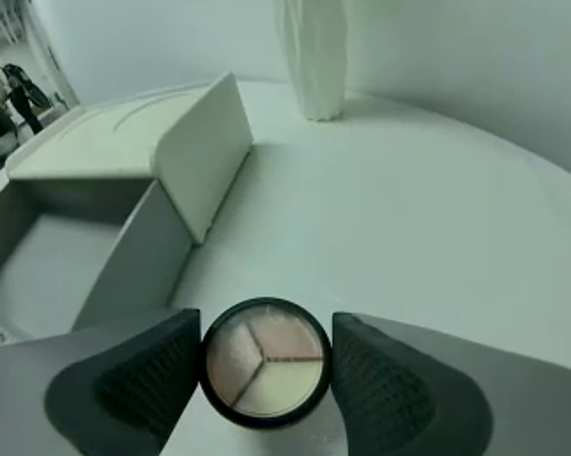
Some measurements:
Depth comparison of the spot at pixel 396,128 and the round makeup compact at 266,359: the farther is the spot at pixel 396,128.
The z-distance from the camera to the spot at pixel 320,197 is 22.2 cm.
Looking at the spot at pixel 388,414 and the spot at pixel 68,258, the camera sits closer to the spot at pixel 388,414.
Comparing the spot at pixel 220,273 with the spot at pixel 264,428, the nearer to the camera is the spot at pixel 264,428.
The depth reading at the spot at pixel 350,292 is 16.5 cm.
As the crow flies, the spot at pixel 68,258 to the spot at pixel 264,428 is 23.5 cm.
